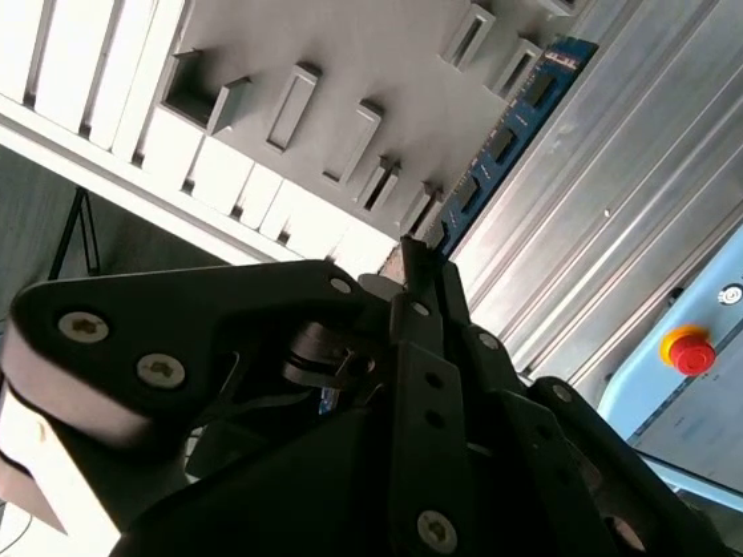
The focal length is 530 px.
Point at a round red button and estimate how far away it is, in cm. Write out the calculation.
Location: (693, 352)
Edge pixels: (683, 336), (702, 373)
Apparent span = √((702 − 683)² + (373 − 336)²) = 42 px
Actual span ≈ 3.0 cm
Depth = focal length × actual span / apparent span = 530 × 3.0 / 42 = 37.9 cm
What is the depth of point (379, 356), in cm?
11.3
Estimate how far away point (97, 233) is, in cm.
129.0
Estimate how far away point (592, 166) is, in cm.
37.1
